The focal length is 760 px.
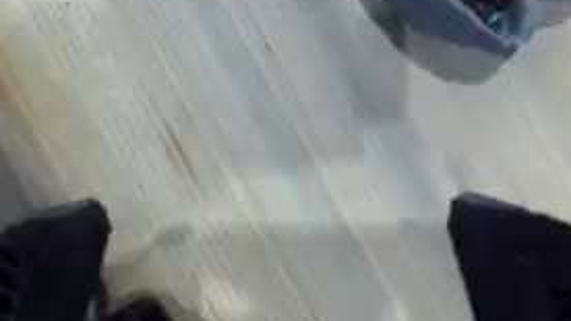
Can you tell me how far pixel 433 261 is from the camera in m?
0.370

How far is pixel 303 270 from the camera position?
369 mm

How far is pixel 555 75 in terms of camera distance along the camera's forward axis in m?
0.369

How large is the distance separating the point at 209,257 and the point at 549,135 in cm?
17.5

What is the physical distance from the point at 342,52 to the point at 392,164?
5.9cm

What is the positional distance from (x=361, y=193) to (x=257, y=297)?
0.234ft

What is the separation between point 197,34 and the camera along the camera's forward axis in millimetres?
366

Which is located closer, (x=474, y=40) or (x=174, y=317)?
(x=474, y=40)

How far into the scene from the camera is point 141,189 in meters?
0.366

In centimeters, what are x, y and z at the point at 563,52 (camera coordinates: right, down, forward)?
(13.5, -5.2, 36.9)

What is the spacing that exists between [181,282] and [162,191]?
4.5 centimetres

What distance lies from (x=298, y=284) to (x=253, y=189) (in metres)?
0.052

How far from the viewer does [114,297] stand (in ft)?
1.203

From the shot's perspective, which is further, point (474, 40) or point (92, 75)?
point (92, 75)

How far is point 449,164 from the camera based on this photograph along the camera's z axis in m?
0.369

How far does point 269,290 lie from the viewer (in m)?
0.368

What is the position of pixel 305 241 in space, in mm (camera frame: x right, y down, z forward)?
(9, 39, 368)

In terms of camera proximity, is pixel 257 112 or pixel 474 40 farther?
pixel 257 112

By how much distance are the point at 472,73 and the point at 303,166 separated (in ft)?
0.308

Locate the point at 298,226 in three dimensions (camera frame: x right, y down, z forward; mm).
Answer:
(6, 32, 368)

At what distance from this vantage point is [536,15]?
0.340 metres
